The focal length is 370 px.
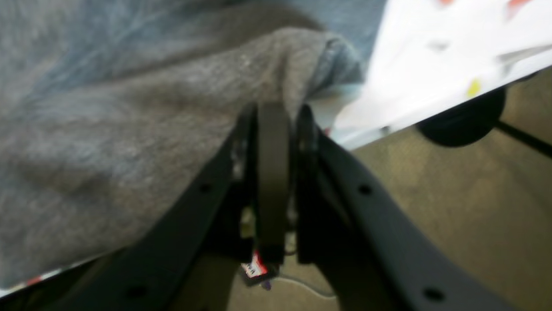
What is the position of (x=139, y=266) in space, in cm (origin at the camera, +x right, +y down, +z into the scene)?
(-2.3, 1.9, 6.3)

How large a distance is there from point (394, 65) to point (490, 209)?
36.57 inches

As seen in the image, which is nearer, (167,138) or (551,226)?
(167,138)

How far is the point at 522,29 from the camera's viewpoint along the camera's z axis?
14.4 cm

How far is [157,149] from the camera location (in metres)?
0.138

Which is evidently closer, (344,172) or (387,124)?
(344,172)

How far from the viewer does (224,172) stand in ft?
0.293

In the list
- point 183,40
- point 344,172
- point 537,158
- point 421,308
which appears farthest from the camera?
point 537,158

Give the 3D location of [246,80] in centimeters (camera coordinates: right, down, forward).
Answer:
(-1.1, -2.7, 13.2)

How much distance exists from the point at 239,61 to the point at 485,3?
0.102 meters

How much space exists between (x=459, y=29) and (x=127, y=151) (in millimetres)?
141

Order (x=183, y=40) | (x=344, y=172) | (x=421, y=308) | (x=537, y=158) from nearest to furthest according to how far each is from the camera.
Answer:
1. (x=421, y=308)
2. (x=344, y=172)
3. (x=183, y=40)
4. (x=537, y=158)

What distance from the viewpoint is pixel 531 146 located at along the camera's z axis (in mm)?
577

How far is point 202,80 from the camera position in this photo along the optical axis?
13.5cm

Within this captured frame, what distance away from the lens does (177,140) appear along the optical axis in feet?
0.453

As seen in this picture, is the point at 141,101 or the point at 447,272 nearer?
the point at 447,272

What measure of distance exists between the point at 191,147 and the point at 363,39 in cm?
8.0

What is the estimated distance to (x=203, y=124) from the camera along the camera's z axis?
0.138m

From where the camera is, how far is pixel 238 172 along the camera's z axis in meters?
0.089

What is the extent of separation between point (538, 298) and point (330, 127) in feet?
3.742

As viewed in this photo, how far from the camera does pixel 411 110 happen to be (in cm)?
15.3

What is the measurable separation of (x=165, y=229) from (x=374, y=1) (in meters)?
0.120

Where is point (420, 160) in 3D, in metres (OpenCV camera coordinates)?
(0.357, 0.013, 0.895)
